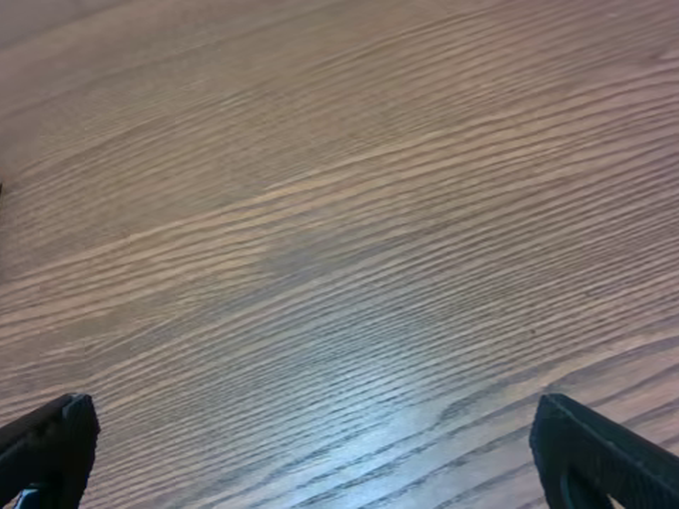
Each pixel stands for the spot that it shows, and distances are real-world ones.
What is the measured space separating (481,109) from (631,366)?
0.182 m

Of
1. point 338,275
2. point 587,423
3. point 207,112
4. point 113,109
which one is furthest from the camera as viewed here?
point 113,109

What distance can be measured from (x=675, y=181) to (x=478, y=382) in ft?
0.515

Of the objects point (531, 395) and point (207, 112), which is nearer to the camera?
point (531, 395)

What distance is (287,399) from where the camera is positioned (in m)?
0.215

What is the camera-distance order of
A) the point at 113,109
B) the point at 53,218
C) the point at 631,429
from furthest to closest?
the point at 113,109 → the point at 53,218 → the point at 631,429

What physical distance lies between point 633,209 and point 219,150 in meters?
0.257

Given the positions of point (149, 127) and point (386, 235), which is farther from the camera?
point (149, 127)

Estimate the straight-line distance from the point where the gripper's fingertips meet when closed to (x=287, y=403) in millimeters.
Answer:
125

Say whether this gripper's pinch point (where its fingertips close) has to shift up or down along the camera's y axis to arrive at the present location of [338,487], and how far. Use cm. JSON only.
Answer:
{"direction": "down", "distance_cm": 6.2}

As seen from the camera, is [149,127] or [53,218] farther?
[149,127]

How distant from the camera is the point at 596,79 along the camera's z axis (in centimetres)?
30.9

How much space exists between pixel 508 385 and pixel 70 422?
0.175 metres

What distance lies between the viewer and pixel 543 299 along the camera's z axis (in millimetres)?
226

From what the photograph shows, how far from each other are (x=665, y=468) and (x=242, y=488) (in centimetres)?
17.1

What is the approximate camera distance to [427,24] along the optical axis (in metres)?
0.378

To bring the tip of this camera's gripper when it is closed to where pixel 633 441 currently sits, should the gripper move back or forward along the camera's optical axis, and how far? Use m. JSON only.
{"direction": "back", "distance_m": 0.021}

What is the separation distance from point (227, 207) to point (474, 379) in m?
0.179

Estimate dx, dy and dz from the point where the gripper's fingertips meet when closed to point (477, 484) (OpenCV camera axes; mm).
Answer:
(61, 56, 90)

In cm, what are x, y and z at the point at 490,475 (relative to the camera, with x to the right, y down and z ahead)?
(5.9, 8.8, 18.6)

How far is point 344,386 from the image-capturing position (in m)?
0.215

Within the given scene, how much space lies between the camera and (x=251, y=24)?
1.403ft

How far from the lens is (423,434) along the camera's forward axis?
0.198m

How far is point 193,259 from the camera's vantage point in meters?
0.272

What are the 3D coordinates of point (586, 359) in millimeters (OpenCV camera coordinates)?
(107, 46, 207)

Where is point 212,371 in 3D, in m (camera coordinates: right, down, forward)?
(-0.064, 0.059, 0.228)

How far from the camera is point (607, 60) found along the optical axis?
0.318 meters
